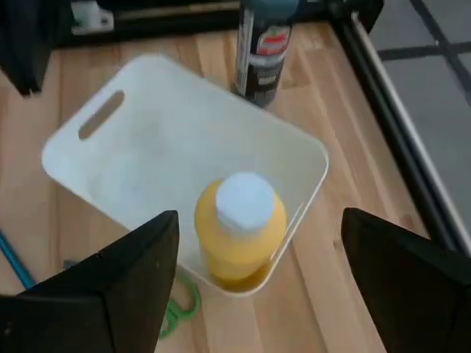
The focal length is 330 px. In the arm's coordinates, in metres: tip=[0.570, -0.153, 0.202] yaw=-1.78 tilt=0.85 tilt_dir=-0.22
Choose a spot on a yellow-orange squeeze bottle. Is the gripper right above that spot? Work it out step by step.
Yellow-orange squeeze bottle: pixel (238, 234)
Going straight down, the gripper lands at: (250, 288)
Error right in the picture ~ -0.009 m
Error up in the picture ~ 0.014 m
Picture right, in the arm's axes = (cos(yaw), sin(yaw)) = (cos(-1.78), sin(-1.78)) = (-0.208, -0.978)
Picture up, in the arm's axes = (-sin(yaw), cos(yaw)) = (0.978, -0.208)
Move = error right * picture right + error up * picture up = -0.009 * (-0.208, -0.978) + 0.014 * (0.978, -0.208) = (0.016, 0.006) m
New position = tip + move = (0.570, -0.153) + (0.016, 0.006) = (0.586, -0.147) m
Length of the move = sqrt(0.016**2 + 0.006**2) = 0.017 m
Lined up (within 0.02 m)? 0.017 < 0.02, so yes
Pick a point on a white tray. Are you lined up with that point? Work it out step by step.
White tray: pixel (159, 144)
Going straight down, the gripper lands at: (250, 288)
Error right in the picture ~ -0.091 m
Error up in the picture ~ 0.156 m
Picture right, in the arm's axes = (cos(yaw), sin(yaw)) = (cos(-1.78), sin(-1.78)) = (-0.208, -0.978)
Picture up, in the arm's axes = (-sin(yaw), cos(yaw)) = (0.978, -0.208)
Move = error right * picture right + error up * picture up = -0.091 * (-0.208, -0.978) + 0.156 * (0.978, -0.208) = (0.171, 0.057) m
New position = tip + move = (0.570, -0.153) + (0.171, 0.057) = (0.741, -0.096) m
Length of the move = sqrt(0.171**2 + 0.057**2) = 0.180 m
Lined up (within 0.02 m)? 0.180 >= 0.02, so no
